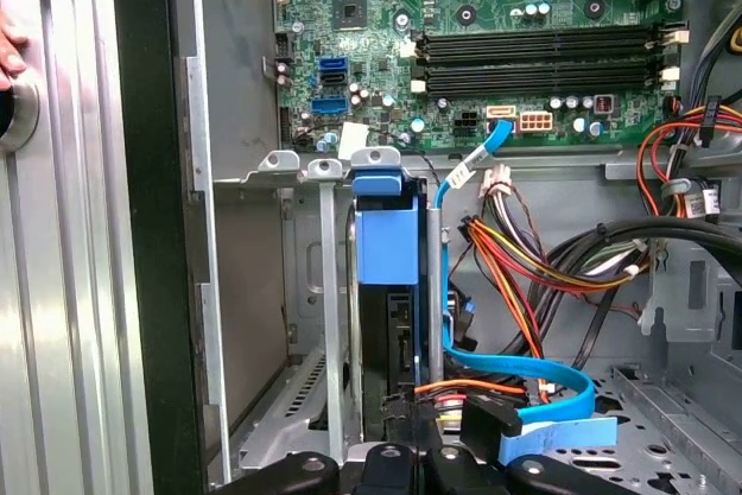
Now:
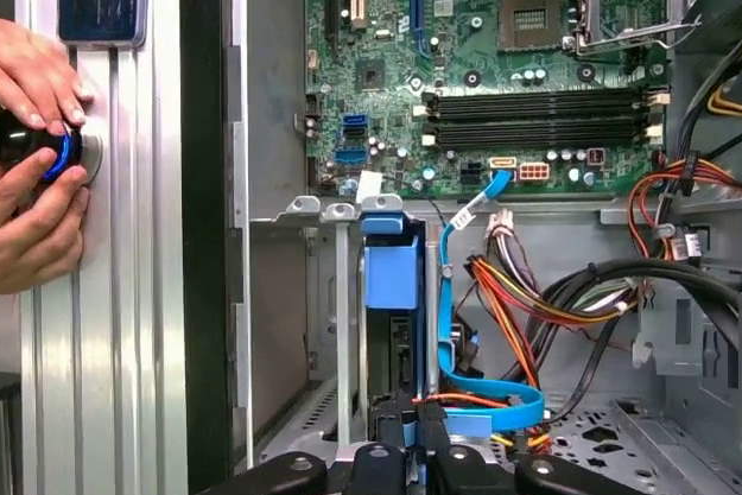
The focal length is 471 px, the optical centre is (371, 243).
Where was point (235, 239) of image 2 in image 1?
[196, 204]
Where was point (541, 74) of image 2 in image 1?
[545, 9]
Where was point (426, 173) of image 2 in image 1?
[415, 125]
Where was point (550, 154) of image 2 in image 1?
[553, 102]
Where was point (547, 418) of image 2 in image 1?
[551, 392]
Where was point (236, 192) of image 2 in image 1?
[195, 147]
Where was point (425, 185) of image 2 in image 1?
[413, 139]
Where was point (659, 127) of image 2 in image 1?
[675, 70]
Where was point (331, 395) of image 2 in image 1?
[316, 374]
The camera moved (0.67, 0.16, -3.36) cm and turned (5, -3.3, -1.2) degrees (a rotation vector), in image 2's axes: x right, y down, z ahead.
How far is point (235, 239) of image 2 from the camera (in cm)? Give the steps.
In image 1: (196, 204)
Lens distortion: small
With the camera's turn undone = (196, 204) rotated by (-5, 3.3, 1.2) degrees = (227, 242)
Disparity in x = 227 - 235 = -8 px, too small to triangulate
Depth by eye ≈ 19.7 cm
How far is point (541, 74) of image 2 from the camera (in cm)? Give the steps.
In image 1: (545, 9)
Lens distortion: small
With the camera's turn undone = (545, 9) rotated by (-5, 3.3, 1.2) degrees = (574, 57)
Disparity in x = 574 - 541 = 33 px
Pixels from centre = 574 - 371 = 203 px
Depth = (focal length · move right - pixels from centre · move ahead) / disparity = (471 · 0.67 - 203 · (-3.36)) / 33 = (315.57 - (-682.08)) / 33 = 997.65 / 33 = 30.2 cm
